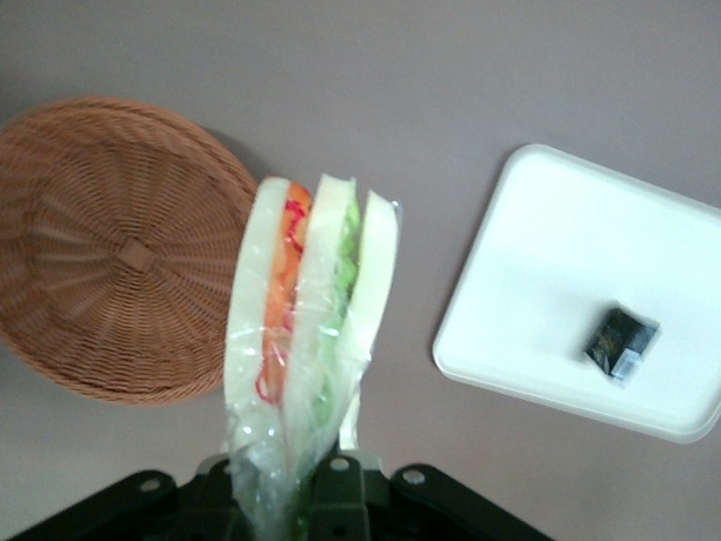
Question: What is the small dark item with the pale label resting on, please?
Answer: The white tray

Question: am i right that the sandwich at [308, 332] is further from camera than the spot at [543, 307]
Yes or no?
Answer: no

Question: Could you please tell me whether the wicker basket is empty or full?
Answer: The wicker basket is empty.

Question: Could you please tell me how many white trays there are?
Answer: There is one white tray.

